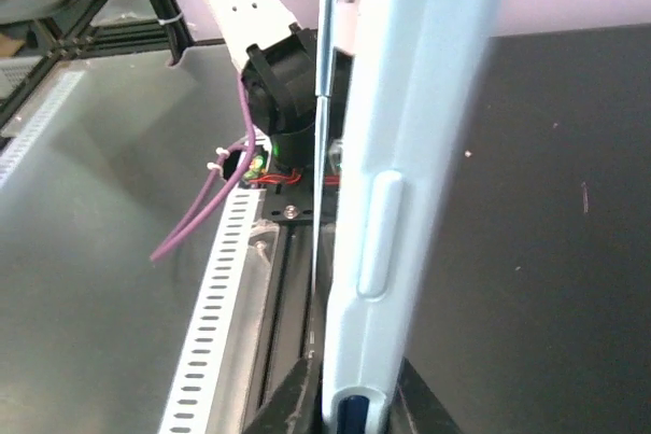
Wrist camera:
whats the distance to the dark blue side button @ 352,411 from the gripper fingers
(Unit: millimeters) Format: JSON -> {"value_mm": 22}
